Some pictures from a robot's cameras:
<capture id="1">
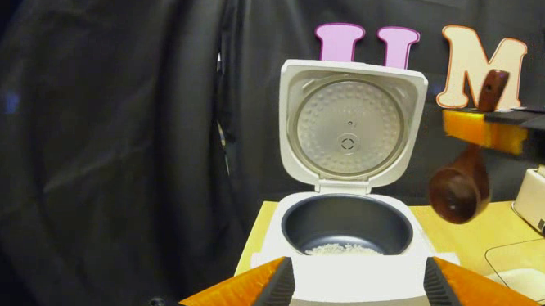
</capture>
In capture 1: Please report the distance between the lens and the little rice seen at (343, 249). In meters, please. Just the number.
0.428
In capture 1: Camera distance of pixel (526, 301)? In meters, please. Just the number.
0.050
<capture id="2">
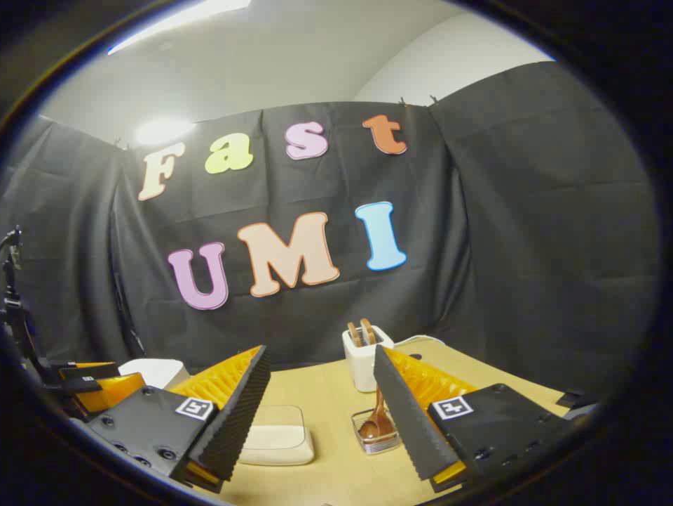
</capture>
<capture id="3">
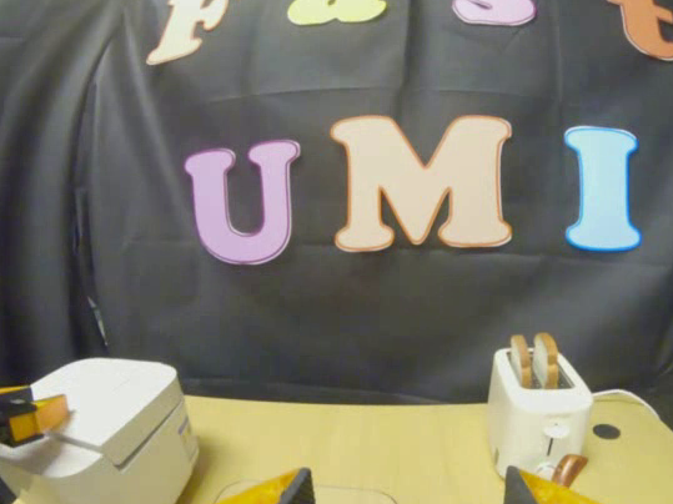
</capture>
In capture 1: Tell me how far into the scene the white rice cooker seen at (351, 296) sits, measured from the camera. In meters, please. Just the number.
0.198
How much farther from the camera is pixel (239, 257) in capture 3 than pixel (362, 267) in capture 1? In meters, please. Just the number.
0.659
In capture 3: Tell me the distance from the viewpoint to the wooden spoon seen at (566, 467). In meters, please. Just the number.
0.280
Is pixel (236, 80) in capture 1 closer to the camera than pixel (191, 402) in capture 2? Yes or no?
No
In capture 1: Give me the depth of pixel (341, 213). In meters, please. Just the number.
0.442
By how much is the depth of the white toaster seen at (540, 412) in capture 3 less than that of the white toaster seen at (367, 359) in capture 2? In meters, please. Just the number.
0.090
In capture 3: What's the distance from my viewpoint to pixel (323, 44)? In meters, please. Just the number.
0.810
